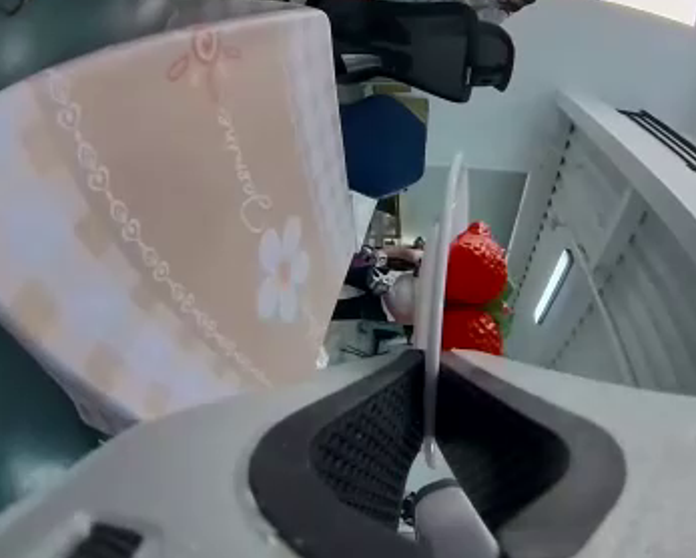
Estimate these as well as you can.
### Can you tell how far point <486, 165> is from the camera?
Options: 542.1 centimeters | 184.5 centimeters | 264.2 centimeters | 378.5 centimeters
378.5 centimeters

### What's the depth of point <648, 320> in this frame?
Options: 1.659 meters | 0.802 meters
1.659 meters

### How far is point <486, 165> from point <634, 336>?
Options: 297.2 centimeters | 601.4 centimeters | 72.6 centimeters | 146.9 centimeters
297.2 centimeters

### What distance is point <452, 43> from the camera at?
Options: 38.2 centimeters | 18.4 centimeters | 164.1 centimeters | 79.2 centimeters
79.2 centimeters

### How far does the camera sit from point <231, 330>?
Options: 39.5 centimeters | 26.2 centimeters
39.5 centimeters

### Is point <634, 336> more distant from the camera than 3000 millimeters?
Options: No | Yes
No

